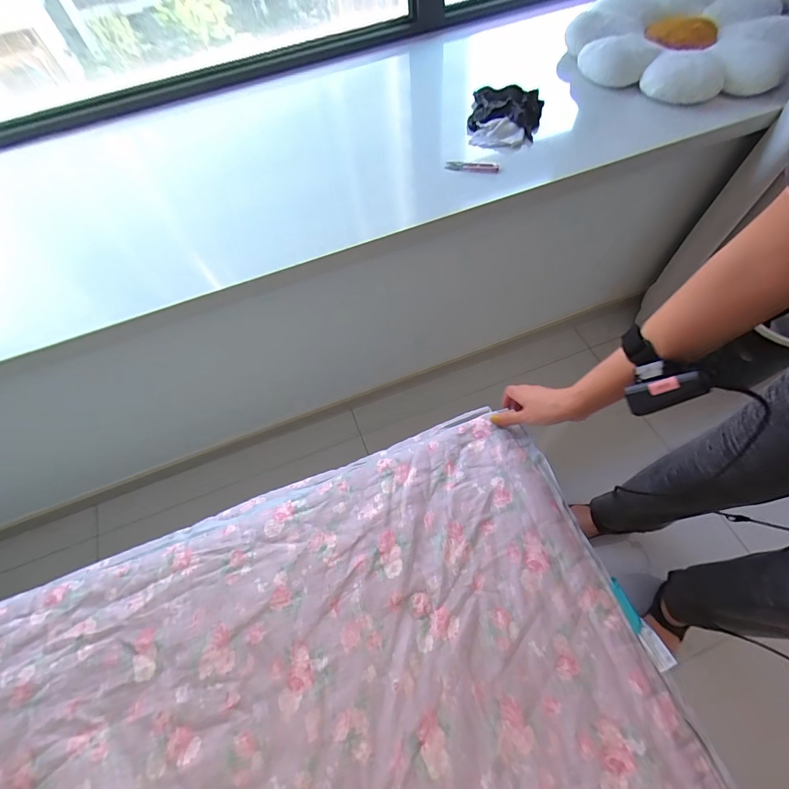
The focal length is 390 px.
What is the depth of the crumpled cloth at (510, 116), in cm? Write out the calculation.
Endpoints: (467, 117), (541, 117)
Real size ≈ 14.9 cm
Apparent size = 541 − 467 = 74 px
Distance from the camera = focal length × real size ÷ apparent size = 390 × 14.9 ÷ 74 = 78.5 cm
